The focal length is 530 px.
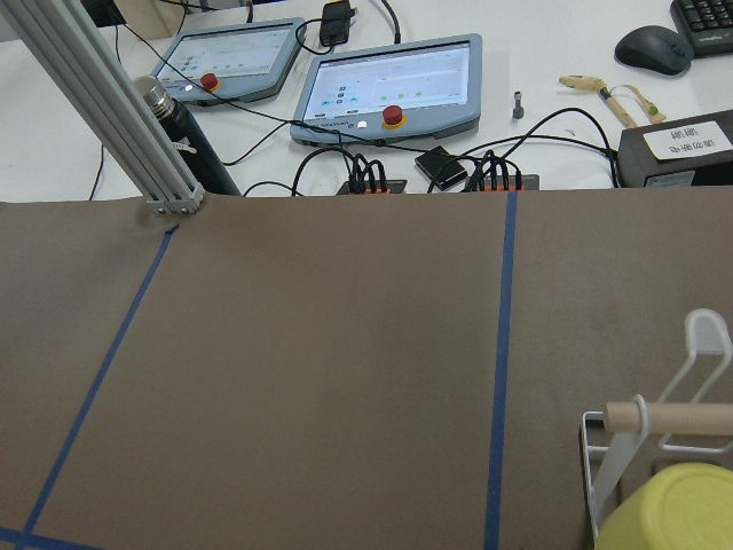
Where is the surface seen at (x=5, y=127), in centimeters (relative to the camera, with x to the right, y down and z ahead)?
(-77.0, -30.9, 111.9)

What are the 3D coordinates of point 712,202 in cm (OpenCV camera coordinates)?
(32.5, -6.7, 49.7)

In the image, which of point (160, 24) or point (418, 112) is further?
point (160, 24)

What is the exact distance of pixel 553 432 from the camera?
0.41 metres

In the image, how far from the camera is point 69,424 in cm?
51.7

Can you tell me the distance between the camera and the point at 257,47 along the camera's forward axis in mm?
1011

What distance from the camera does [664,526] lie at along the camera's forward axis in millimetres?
222

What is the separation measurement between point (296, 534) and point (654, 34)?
2.628 ft

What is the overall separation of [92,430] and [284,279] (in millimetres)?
234

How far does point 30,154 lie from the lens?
3.381ft

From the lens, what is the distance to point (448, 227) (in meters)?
0.55

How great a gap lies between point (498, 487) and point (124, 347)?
0.40 metres

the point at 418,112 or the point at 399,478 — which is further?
the point at 418,112

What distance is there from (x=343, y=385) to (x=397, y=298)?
101 millimetres

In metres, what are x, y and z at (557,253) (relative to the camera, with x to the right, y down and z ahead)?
(0.180, -0.018, 0.503)

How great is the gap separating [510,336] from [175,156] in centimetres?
41.2

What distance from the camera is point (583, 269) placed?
0.49 metres

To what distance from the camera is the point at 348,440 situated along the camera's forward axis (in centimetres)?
44.4

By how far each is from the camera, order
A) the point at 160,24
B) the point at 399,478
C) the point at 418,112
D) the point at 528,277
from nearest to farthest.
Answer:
the point at 399,478, the point at 528,277, the point at 418,112, the point at 160,24

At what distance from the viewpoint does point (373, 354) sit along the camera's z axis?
19.13 inches

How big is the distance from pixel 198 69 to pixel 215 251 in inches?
22.41

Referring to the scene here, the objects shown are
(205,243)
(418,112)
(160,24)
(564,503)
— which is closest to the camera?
(564,503)

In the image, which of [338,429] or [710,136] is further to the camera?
[710,136]
